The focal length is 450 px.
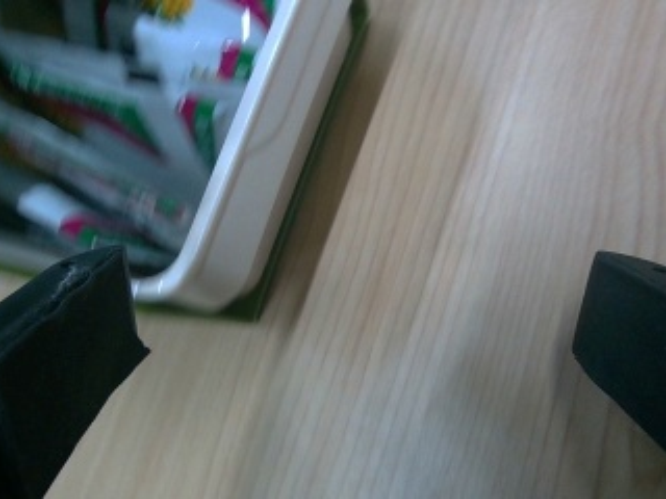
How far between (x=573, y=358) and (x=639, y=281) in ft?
0.142

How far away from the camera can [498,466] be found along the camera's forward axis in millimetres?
114

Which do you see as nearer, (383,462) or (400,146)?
(383,462)

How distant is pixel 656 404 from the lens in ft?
0.240

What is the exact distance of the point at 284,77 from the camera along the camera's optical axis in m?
0.124

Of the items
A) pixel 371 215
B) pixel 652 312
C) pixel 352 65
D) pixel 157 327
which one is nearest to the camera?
pixel 652 312

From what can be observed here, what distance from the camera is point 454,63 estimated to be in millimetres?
159

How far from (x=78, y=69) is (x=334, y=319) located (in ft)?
0.373

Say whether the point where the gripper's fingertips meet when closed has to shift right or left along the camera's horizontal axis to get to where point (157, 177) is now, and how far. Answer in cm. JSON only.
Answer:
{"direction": "left", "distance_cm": 6.0}

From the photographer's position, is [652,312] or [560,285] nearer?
[652,312]

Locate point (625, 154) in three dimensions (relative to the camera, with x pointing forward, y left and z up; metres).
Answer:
(0.118, -0.074, 0.024)

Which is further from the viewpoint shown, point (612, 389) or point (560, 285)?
point (560, 285)

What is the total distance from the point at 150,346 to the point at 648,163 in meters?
0.208

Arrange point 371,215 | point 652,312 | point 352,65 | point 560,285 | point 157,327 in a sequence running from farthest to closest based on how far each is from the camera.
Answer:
point 157,327
point 352,65
point 371,215
point 560,285
point 652,312

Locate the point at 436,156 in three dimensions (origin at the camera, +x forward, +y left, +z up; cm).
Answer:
(15.2, -3.4, 3.1)

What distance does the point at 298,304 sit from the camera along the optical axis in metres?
0.168

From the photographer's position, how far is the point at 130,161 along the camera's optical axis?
0.451ft

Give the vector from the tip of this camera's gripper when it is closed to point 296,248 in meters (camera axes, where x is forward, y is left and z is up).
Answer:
(0.065, 0.019, 0.007)

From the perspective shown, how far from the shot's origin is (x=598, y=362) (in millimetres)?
85

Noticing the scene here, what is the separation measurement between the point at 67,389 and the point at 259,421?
10.7 centimetres

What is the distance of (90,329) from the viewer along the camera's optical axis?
7.1cm

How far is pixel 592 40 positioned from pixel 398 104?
62mm

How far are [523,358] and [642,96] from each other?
0.075 meters

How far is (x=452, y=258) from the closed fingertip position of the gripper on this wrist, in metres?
0.040

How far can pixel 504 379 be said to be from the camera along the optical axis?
0.119 m

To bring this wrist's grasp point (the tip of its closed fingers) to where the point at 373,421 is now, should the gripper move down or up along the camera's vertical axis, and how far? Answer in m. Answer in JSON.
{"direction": "down", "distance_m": 0.045}

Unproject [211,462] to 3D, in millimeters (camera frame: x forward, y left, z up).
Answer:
(170, 47, -82)
